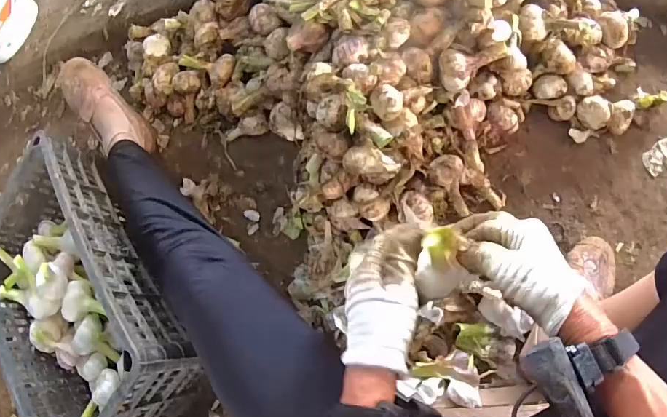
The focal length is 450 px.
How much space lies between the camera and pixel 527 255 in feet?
1.06

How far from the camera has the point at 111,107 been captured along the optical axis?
0.69 meters

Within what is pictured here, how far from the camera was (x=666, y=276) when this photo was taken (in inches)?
14.07

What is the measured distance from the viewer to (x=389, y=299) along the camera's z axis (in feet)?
1.14

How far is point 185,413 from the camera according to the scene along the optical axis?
25.46 inches

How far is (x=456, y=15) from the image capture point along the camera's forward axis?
1.852 feet

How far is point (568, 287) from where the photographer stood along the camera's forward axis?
0.992ft

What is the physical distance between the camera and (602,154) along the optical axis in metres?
0.64

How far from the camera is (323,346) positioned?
398 mm
